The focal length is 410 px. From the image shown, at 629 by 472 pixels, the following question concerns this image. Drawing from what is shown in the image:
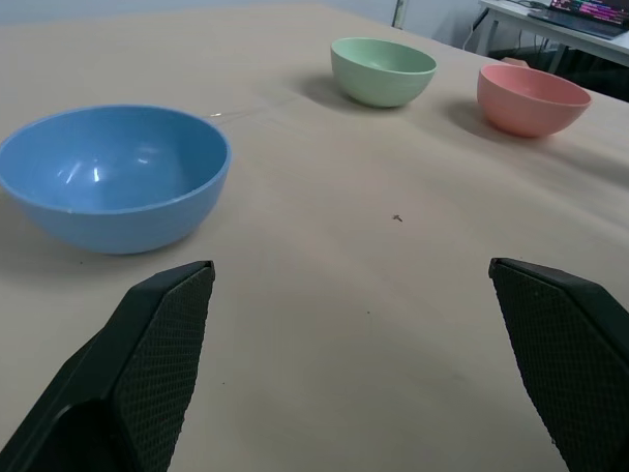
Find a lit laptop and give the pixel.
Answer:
(603,6)

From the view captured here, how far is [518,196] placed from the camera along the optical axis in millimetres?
370

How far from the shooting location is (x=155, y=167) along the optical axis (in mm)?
303

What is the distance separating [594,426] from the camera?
6.6 centimetres

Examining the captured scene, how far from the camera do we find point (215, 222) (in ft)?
0.926

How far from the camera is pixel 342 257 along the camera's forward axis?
275 millimetres

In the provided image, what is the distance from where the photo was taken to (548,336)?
78mm

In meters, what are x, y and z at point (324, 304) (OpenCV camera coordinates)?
(0.006, 0.041, 0.242)

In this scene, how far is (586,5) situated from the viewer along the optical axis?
4.525 feet

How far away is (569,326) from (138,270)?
0.735ft

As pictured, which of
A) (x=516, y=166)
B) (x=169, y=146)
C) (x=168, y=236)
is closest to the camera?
(x=168, y=236)

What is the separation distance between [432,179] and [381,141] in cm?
7.5

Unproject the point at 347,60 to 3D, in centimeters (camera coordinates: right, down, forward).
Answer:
(3.6, -19.5, 45.2)

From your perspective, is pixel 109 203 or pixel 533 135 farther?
pixel 533 135

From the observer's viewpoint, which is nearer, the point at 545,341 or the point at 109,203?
the point at 545,341

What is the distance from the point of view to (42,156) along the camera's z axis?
0.263 metres

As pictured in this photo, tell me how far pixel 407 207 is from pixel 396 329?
128mm

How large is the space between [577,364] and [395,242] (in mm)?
226
